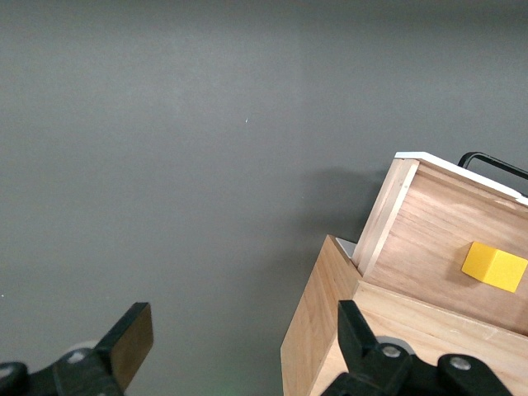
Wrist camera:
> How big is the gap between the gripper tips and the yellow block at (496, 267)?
41 cm.
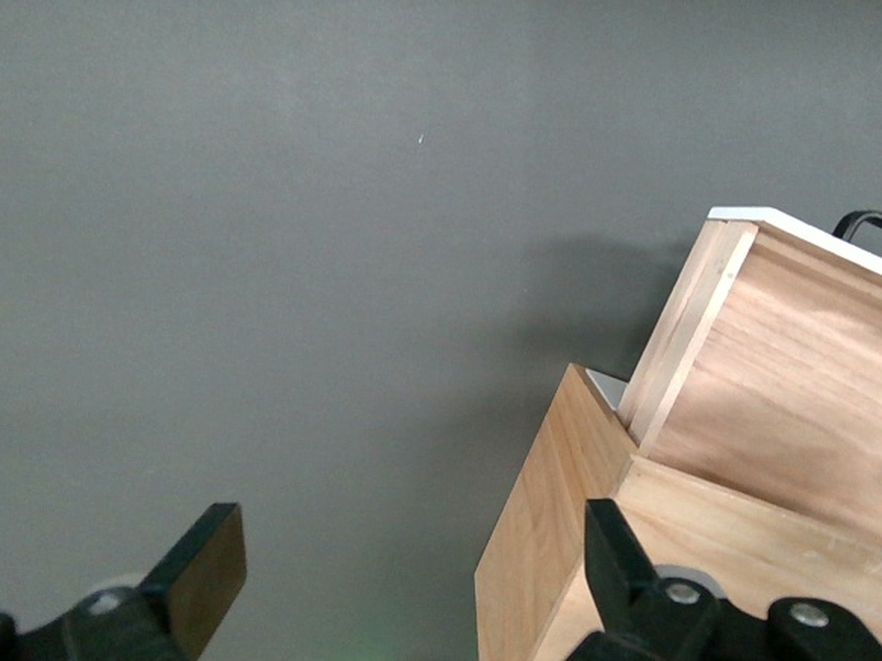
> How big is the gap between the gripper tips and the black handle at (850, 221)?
40 cm.
